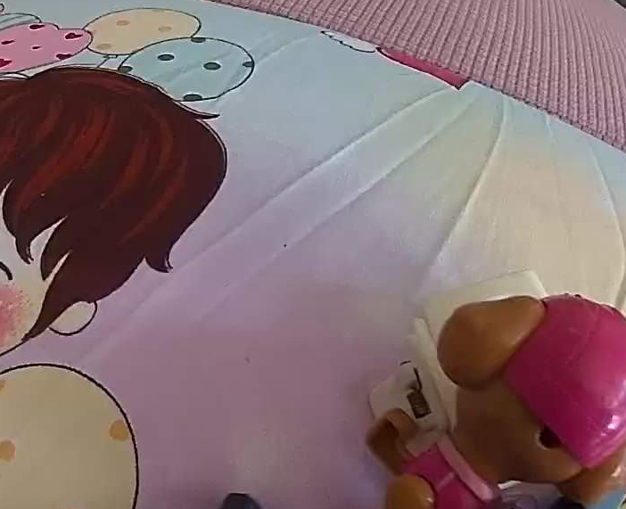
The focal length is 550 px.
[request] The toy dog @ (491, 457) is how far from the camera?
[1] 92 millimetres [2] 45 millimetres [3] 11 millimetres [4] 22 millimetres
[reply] 1
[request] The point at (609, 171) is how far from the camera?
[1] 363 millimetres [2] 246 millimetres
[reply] 2
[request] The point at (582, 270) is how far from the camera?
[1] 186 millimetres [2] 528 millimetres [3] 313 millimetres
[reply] 1
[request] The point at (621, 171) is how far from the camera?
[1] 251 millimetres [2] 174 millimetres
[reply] 1
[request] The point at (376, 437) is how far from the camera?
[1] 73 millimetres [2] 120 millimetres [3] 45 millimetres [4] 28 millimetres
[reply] 2
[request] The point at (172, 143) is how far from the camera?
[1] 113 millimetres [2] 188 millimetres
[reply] 2
